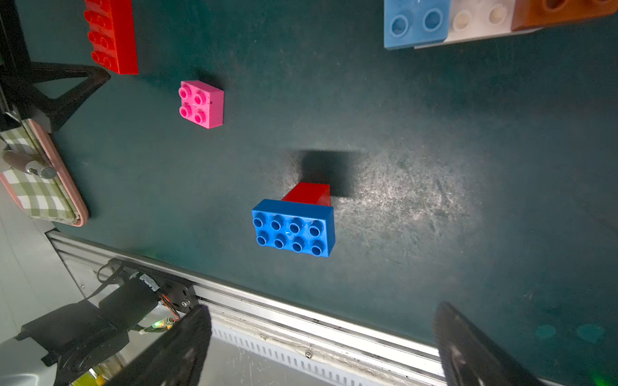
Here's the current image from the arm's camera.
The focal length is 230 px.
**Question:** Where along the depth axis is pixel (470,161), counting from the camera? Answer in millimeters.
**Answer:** 166 mm

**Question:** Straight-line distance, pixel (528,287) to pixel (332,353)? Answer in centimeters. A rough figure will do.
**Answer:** 24 cm

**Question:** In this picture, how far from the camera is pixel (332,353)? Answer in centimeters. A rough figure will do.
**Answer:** 31 cm

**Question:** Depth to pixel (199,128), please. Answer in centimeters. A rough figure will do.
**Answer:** 25 cm

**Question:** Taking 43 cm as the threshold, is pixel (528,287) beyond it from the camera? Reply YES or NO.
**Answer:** NO

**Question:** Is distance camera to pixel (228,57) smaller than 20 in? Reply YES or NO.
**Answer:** YES

